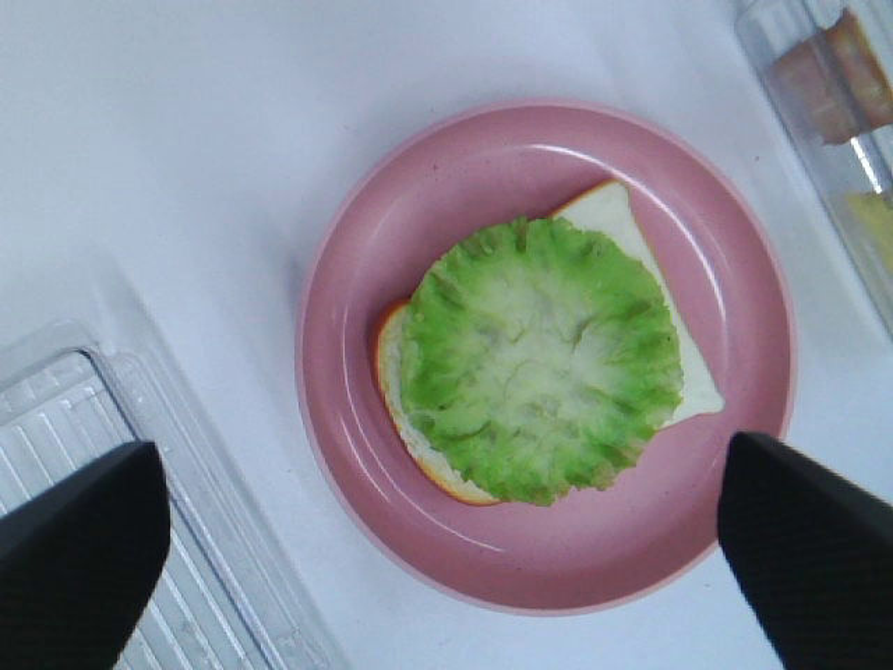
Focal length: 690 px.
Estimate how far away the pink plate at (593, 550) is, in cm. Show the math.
Actual size ≈ 20.8 cm
Edge pixels: (410, 569), (672, 139)
Size in the image = √((672 − 410)² + (569 − 139)²) = 504 px
Depth = focal length × actual size / size in the image = 690 × 20.8 / 504 = 28.5 cm
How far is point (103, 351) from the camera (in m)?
0.295
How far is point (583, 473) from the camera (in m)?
0.286
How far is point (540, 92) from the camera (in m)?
0.313
